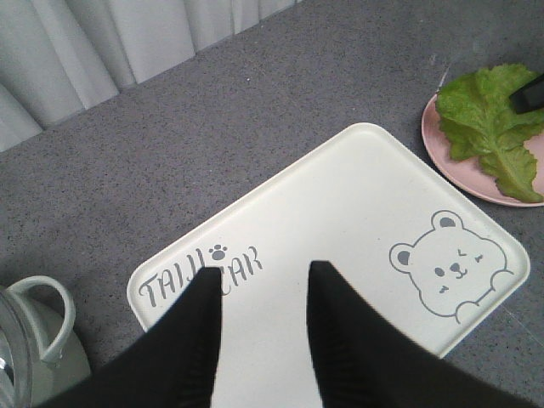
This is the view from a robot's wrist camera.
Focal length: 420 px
From the camera's viewpoint, is the spot at pixel (245, 332) closer in than the spot at pixel (251, 82)?
=> yes
Which is closer: the spot at pixel (512, 161), the spot at pixel (515, 309)? Tell me briefly.
=> The spot at pixel (515, 309) is closer.
How far does the spot at pixel (291, 303) lie from the point of view of this shot? Report lengths in centimetres. Tell me briefly.
=> Estimated at 44.3 cm.
What depth would a depth sensor at the camera report for the spot at pixel (167, 305)? Report lengths in centimetres. Tell me briefly.
=> I'd estimate 45.0 cm.
What's the camera's distance to the spot at pixel (352, 199)? Report lengths in centimetres. Tell me briefly.
=> 50.1 cm from the camera.
In three-dimensional space, how far apart are the spot at pixel (291, 303) and the spot at pixel (512, 161)? Report lengths in centimetres. Tell me briefly.
=> Somewhere around 30.5 cm.
